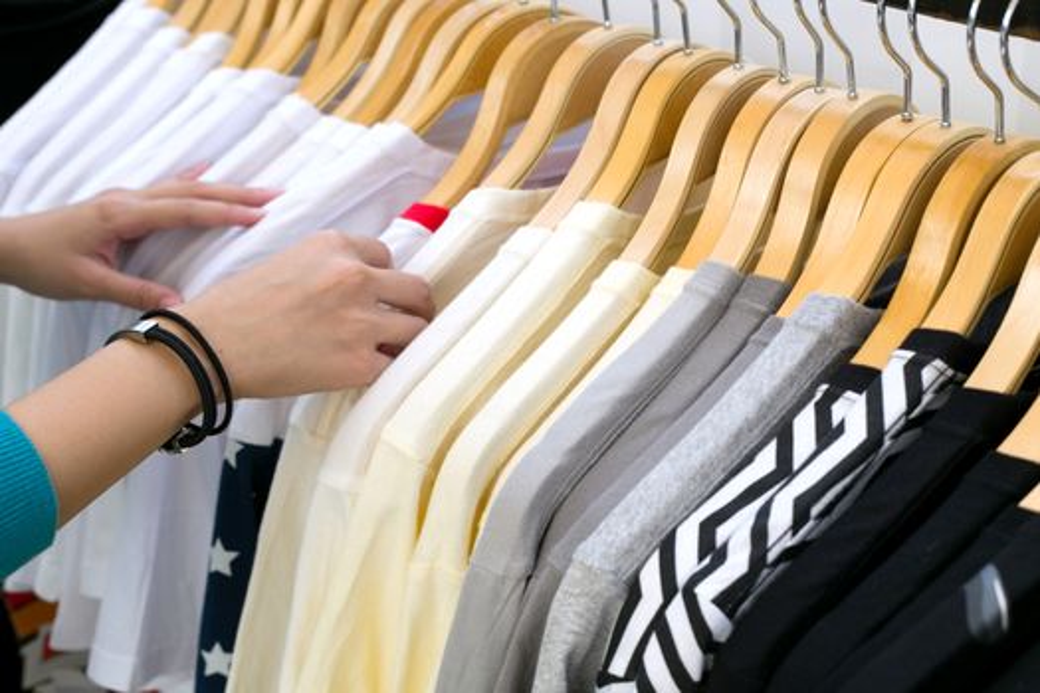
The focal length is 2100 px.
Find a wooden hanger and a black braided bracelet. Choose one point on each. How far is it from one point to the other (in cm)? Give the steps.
Wooden hanger: at (694, 159), depth ~ 124.7 cm
Black braided bracelet: at (197, 373), depth ~ 120.0 cm
Difference across the image ~ 31.5 cm
Depth difference = 124.7 - 120.0 = 4.7 cm
Distance = sqrt(difference across the image**2 + depth difference**2) = sqrt(31.5**2 + 4.7**2) = 31.8 cm
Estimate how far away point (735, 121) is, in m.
1.238
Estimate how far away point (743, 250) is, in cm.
119.2
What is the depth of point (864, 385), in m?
1.084
